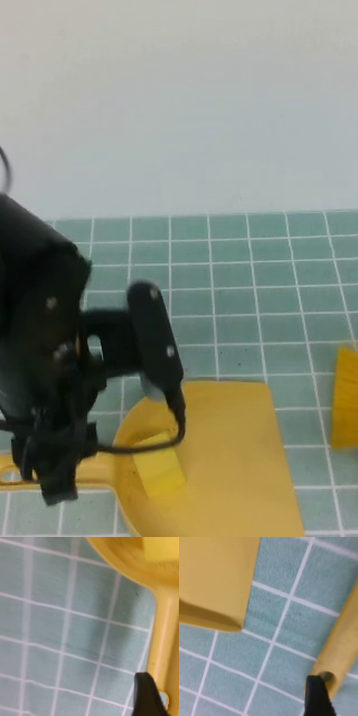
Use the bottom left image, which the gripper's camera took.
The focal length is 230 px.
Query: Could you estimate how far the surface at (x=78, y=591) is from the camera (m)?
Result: 0.213m
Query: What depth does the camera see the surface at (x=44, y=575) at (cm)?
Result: 21.3cm
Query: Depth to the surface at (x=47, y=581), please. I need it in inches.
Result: 8.5in
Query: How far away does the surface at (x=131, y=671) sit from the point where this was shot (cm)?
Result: 23.6cm
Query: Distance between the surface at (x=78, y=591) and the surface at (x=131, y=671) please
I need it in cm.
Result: 9.6cm
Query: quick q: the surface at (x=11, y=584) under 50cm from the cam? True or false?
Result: true
